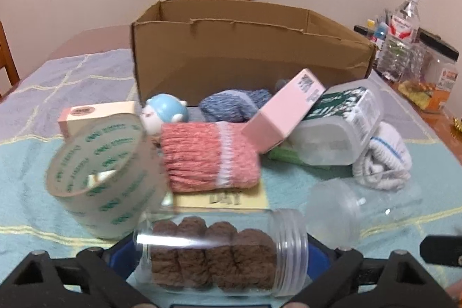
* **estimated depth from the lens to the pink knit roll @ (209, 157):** 19.8 cm
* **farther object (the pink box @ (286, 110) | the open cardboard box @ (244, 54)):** the open cardboard box
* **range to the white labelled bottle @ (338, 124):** 17.3 cm
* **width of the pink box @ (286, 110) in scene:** 2.9 cm
